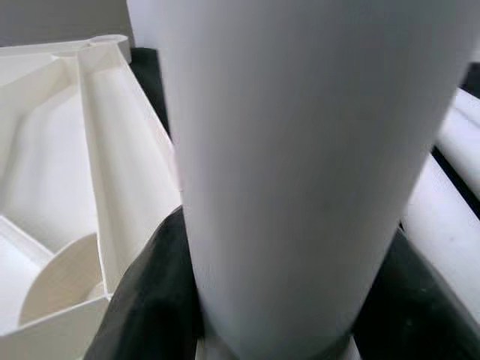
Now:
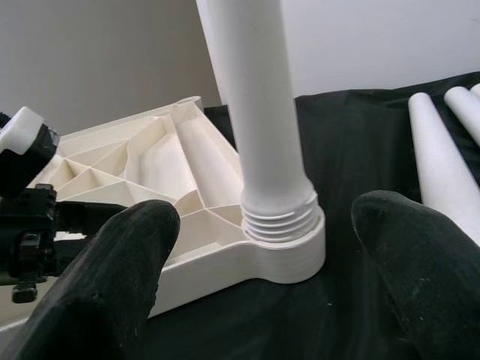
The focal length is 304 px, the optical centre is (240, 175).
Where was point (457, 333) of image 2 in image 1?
on the gripper
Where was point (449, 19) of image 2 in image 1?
out of view
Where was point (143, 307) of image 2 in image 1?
on the gripper
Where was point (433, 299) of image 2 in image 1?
on the gripper
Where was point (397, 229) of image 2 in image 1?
on the gripper
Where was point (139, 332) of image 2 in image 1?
on the gripper
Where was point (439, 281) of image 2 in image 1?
on the gripper
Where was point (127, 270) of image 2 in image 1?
on the gripper
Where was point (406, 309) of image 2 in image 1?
on the gripper
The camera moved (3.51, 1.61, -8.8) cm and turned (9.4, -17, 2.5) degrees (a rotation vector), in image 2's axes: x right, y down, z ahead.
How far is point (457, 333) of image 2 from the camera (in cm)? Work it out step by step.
Match in image 1: it moves with the camera, so can't triangulate
Estimated depth ≈ 6.0 cm
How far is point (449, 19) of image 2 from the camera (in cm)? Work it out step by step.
Match in image 1: out of view, so can't triangulate
Estimated depth ≈ 41.5 cm
